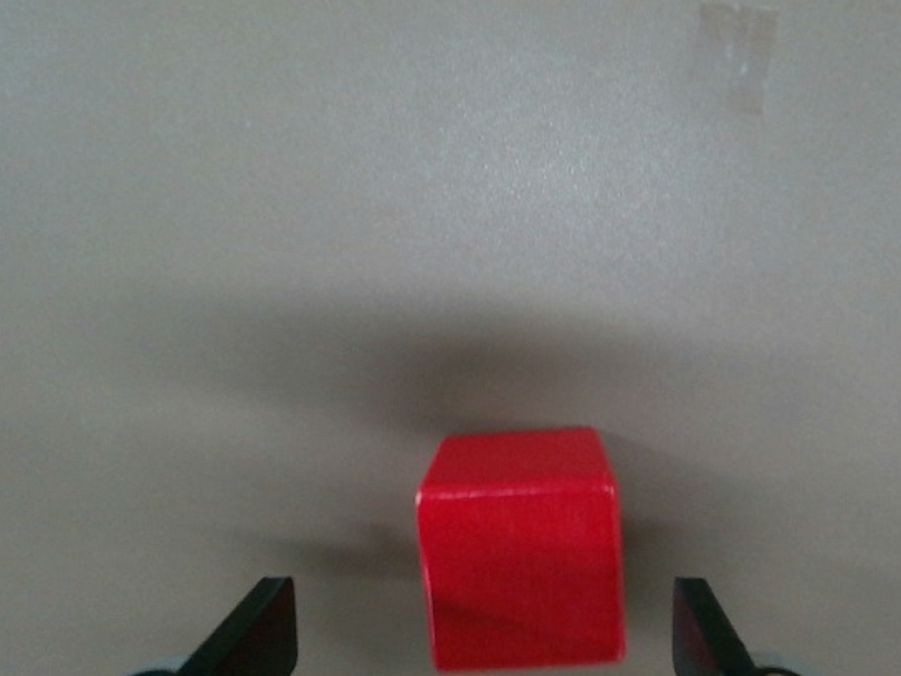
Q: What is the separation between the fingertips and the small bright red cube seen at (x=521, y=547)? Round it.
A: 0.02 m
